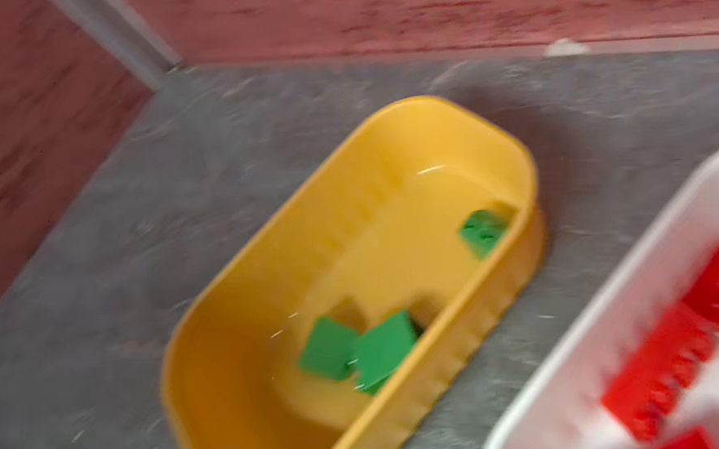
**What's the depth of point <216, 120> in this frame? [mm]**
661

**Estimate the distance between the camera and point <297, 75>. [mm]**
626

**is point <379, 78> more distant from the lens than point <213, 108>
(Y/N)**
N

**Camera distance of point <297, 208>? [mm]**
410

**Which is the closer of the two, point <449, 384> or point <159, 397>?**
point <449, 384>

**Straight-line distance, point <297, 75> to point <297, 208>? [mm]**
259

**Roughly how far is point <449, 384> from point <216, 120> in the actual scene? [mm]**
432

**Determine the distance from point <379, 78> to point <159, 397>. [mm]**
309

